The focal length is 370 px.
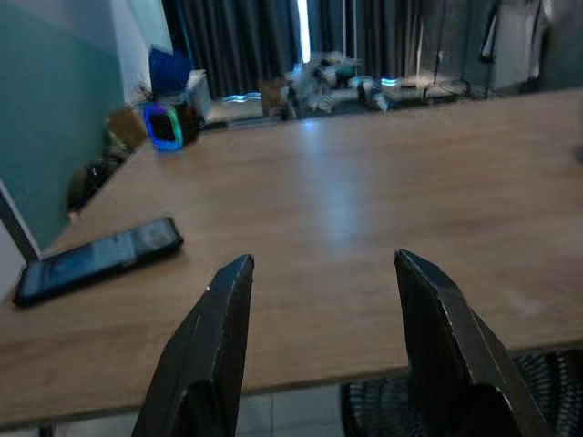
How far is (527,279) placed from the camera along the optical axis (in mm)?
319

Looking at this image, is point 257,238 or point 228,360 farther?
point 257,238

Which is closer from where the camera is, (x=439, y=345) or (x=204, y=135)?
(x=439, y=345)

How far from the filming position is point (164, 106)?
0.746 meters

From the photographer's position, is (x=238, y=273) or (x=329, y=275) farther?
(x=329, y=275)

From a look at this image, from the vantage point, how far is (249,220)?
463 mm

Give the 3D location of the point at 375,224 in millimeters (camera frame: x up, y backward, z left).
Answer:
(-6, -427, -88)

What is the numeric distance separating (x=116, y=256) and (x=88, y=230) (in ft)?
0.366

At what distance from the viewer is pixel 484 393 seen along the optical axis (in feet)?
0.214

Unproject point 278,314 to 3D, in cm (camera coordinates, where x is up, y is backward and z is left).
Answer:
(-7.8, -31.0, 1.6)

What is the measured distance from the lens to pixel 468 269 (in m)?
0.338

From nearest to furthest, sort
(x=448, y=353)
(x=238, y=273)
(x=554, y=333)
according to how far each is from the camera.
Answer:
1. (x=448, y=353)
2. (x=238, y=273)
3. (x=554, y=333)

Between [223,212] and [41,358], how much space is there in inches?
9.90

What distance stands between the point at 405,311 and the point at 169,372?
6.3 cm

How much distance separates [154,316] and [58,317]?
0.295 ft

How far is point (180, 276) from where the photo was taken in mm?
371

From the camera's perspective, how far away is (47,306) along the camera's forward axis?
0.348 metres

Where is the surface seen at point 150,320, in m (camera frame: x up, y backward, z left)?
(-0.086, -0.320, 0.125)

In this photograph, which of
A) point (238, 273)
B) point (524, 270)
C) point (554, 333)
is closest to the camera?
point (238, 273)

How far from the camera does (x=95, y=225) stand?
0.486 meters

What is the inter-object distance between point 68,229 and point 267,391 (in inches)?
14.59

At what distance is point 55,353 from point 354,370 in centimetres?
23.3

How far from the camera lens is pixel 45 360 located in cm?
29.1
